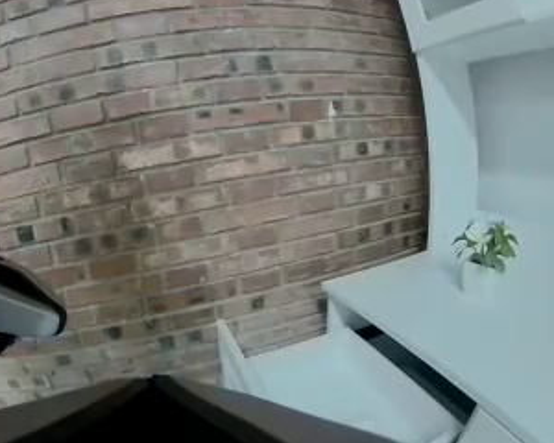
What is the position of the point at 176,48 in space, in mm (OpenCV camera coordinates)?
(-189, -387, 545)

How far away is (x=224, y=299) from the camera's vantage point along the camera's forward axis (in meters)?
0.69

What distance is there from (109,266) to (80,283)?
0.277 feet

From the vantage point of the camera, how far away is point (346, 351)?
658mm

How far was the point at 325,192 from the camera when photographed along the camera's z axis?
777 millimetres

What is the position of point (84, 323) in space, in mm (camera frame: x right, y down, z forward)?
(-447, 252, 531)

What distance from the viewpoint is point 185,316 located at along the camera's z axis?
25.72 inches

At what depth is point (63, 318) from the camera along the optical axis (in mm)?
151

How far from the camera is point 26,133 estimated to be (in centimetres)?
41.4

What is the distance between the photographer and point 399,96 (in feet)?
2.80

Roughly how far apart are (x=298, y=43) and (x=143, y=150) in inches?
18.49

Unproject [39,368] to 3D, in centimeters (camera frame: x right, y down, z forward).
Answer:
(-58.6, 39.5, 48.5)

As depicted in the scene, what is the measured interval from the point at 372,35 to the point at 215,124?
553mm

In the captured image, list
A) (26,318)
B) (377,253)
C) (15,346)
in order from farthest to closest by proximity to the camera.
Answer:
(377,253)
(15,346)
(26,318)

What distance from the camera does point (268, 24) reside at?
0.64 metres

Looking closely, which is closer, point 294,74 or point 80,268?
point 80,268

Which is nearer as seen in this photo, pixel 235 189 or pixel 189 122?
pixel 189 122

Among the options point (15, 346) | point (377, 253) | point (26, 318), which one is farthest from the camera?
point (377, 253)

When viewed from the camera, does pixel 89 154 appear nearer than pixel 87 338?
Yes

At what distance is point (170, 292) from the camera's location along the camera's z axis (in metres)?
0.62

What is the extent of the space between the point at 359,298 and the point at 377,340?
0.25 meters

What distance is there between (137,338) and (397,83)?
1.03 meters

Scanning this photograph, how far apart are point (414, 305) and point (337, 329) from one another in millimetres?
214
